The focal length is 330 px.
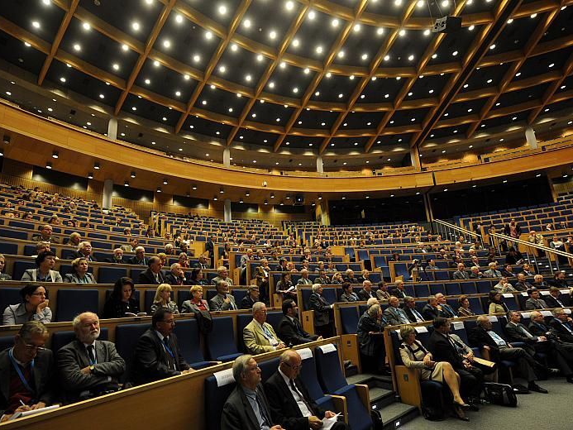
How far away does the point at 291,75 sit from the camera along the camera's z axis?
1303 cm

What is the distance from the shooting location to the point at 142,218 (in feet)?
44.8

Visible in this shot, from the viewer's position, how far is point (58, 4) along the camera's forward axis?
28.1ft

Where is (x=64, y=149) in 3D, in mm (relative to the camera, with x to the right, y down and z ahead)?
(-6634, -1967, 9754)

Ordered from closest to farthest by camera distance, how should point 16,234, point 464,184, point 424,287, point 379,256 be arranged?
point 16,234
point 424,287
point 379,256
point 464,184

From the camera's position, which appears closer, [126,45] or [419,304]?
[419,304]

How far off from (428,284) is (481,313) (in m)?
1.00

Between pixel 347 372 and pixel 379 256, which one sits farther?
pixel 379 256

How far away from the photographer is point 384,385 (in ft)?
11.0

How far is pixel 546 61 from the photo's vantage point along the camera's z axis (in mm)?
13388

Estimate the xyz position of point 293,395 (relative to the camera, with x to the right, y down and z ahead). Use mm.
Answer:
(44, 1125, 2083)

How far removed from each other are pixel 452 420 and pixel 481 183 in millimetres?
14639

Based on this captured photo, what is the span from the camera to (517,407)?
3130 mm

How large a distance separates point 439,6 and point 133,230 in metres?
11.9

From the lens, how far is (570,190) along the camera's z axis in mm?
14575

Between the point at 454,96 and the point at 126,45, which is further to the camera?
the point at 454,96

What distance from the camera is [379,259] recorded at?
882cm

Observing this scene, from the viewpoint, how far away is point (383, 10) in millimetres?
11148

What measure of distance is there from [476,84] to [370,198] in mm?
6602

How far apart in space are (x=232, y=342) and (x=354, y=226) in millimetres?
12583

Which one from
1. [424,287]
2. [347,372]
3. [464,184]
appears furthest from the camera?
[464,184]

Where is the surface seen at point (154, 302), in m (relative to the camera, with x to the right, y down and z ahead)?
(-1.16, 0.76, 2.87)

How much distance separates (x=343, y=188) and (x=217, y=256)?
8.81 metres
